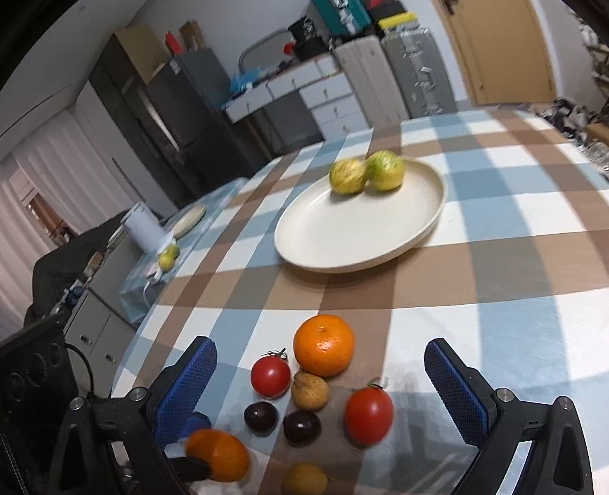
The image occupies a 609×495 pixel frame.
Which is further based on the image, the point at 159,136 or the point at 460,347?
the point at 159,136

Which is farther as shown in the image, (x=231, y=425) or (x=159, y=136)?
(x=159, y=136)

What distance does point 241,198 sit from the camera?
22.64 inches

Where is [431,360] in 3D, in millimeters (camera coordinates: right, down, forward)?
(56, 49, 94)

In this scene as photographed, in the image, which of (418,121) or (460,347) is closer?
(460,347)

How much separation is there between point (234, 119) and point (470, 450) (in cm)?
241.2

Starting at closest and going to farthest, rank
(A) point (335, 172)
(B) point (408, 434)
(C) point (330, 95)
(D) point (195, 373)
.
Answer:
1. (D) point (195, 373)
2. (B) point (408, 434)
3. (A) point (335, 172)
4. (C) point (330, 95)

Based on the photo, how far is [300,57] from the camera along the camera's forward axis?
63.40 inches

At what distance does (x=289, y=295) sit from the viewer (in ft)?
0.821

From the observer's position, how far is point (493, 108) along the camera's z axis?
5.734 feet

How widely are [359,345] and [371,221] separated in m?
0.146

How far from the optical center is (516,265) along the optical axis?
150 millimetres

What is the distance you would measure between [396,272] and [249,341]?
151 mm

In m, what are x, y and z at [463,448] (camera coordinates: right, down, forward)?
(0.088, 0.111, 0.086)

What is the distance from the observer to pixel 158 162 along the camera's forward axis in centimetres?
267.9

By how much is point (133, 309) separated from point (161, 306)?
0.867 m

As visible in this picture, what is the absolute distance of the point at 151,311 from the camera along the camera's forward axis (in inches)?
15.49

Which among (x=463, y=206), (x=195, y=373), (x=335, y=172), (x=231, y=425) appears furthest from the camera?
(x=335, y=172)

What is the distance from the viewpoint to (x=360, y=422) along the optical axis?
0.366 ft

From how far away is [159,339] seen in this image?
0.310m

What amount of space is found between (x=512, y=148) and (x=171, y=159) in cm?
311.3

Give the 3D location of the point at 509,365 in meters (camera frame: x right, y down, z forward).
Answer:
(0.127, 0.070, 0.106)

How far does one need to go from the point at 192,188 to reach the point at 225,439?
3.135 metres
